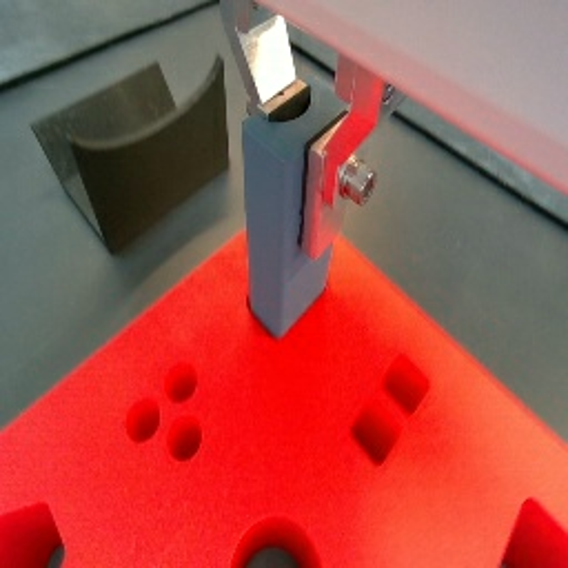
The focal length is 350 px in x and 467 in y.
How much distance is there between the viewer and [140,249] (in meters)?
0.263

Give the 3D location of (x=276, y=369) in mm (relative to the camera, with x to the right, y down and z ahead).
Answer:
(-1, 29, 165)

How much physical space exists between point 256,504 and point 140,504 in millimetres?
45

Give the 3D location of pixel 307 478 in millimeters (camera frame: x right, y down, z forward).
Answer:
(12, 59, 142)

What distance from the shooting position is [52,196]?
0.942 feet

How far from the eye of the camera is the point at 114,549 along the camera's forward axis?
0.127 metres

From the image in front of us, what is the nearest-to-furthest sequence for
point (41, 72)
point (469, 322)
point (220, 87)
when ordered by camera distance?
1. point (469, 322)
2. point (220, 87)
3. point (41, 72)

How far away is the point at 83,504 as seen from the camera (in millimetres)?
133

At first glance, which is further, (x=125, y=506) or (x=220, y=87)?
(x=220, y=87)

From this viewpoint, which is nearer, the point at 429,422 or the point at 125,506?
the point at 125,506

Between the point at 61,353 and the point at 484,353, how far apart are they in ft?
0.909

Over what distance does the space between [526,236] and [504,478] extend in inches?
7.99

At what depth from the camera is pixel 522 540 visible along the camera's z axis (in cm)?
15.4

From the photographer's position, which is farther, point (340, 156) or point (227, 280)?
point (227, 280)

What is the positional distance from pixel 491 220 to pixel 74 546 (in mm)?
327

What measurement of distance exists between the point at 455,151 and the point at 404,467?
26.9 centimetres

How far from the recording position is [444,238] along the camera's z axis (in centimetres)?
28.1

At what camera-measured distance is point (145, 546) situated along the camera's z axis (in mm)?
127

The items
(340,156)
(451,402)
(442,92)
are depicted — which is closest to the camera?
(442,92)

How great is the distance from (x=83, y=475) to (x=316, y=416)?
98 mm

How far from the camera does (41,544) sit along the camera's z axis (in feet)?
0.503

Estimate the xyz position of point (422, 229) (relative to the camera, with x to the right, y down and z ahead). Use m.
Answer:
(0.120, -0.035, 0.285)

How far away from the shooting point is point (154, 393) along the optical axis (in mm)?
156
